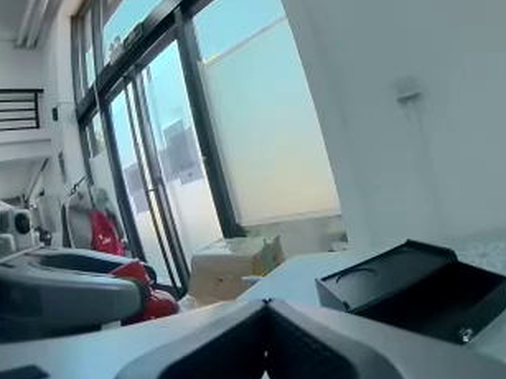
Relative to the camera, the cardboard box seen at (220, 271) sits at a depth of 126cm.
